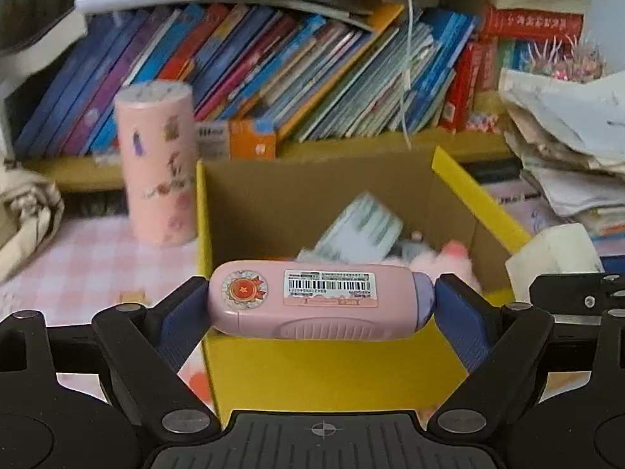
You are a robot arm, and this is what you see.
If you cut the picture in two and binned the half with the pink cylinder located at (154,163), which half, right or left, did you bin? -> Left
Which side edge of the image, left or right, would the pink cylinder located at (154,163) reach if pushed sideways along the longest route out? -> Right
If a label said the pink cylinder located at (154,163) is longer than the pink oblong case located at (317,306), would the label be inaccurate? -> No
